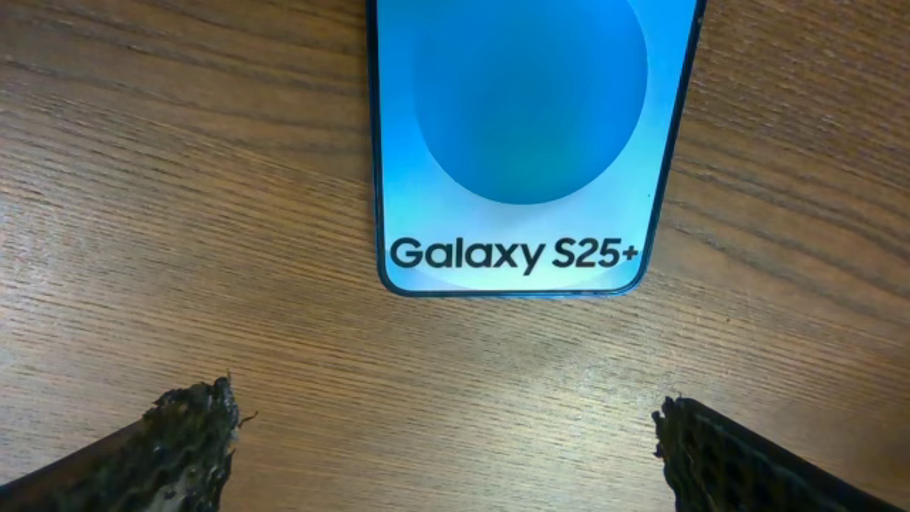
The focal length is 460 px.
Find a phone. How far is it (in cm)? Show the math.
Pixel: (529, 87)
Edges: (373, 147), (673, 147)
Size in pixels = 673 − 373 = 300 px
Physical size ≈ 7.6 cm
Depth = focal length × physical size ÷ size in pixels = 460 × 7.6 ÷ 300 = 11.7 cm
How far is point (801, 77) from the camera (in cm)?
12.3
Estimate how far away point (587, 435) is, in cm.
16.9
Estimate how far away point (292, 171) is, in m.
0.121
